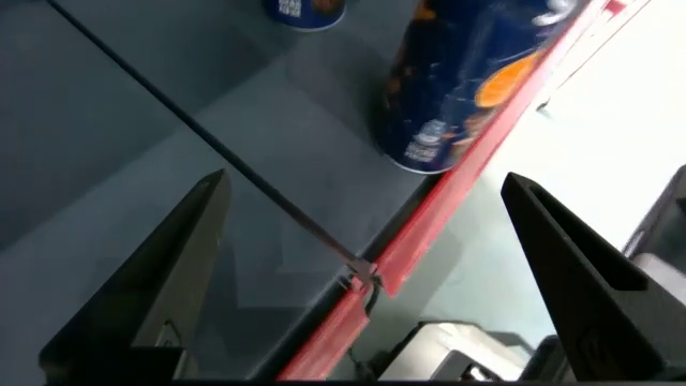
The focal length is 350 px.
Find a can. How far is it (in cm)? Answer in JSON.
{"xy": [473, 46], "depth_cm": 15.0}
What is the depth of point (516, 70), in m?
0.159
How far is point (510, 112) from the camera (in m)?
0.290
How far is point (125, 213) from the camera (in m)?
0.195
